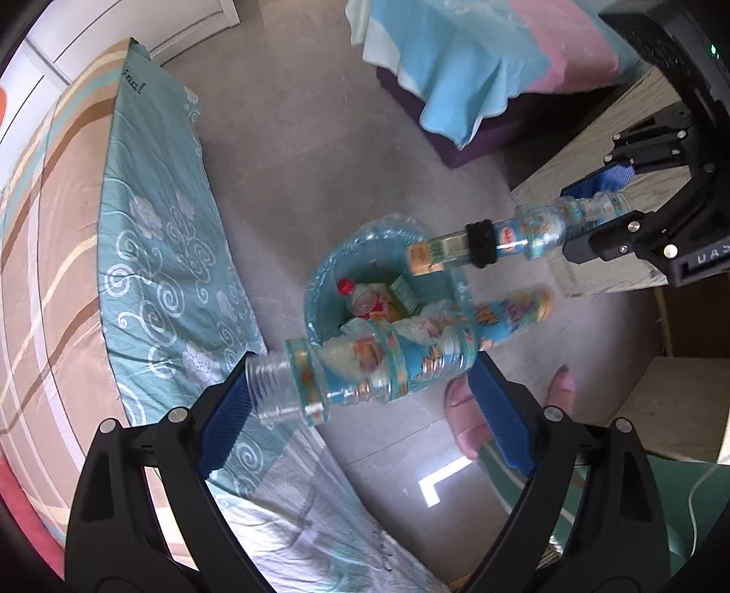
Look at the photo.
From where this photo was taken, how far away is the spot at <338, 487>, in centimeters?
43.4cm

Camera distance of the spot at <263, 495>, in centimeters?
24.1cm

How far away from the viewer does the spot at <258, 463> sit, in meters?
0.276m

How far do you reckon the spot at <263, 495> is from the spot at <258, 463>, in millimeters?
45mm

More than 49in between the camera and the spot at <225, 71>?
no

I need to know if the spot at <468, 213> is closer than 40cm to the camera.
no

